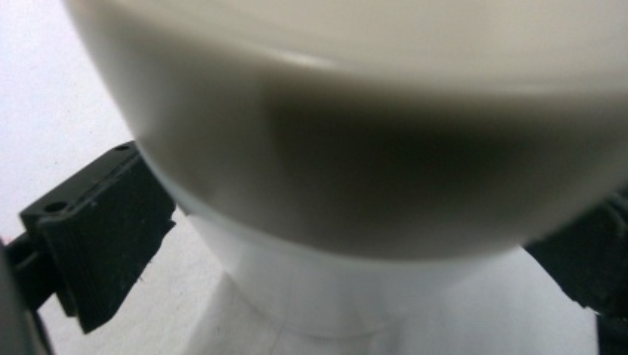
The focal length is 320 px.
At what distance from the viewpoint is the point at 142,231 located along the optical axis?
2.85 inches

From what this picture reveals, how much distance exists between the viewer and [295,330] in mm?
99

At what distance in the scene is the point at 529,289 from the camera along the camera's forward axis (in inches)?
5.04

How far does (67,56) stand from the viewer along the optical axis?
0.19 metres

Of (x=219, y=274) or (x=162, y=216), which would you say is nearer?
(x=162, y=216)

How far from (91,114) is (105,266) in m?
0.14

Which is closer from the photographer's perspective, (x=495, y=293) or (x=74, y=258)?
(x=74, y=258)

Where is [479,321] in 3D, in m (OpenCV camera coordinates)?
(0.062, 0.054, 0.121)

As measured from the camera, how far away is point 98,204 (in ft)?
0.20

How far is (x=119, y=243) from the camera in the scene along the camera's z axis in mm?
65

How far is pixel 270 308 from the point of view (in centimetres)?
10.5

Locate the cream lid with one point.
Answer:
(356,111)

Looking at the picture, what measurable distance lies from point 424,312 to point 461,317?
14 millimetres

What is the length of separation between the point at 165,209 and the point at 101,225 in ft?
0.06

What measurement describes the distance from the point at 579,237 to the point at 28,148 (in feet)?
0.71

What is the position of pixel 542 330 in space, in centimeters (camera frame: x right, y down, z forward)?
(8.6, 5.7, 12.0)

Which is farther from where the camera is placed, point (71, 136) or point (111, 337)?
point (71, 136)

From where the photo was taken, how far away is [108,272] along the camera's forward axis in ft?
0.21
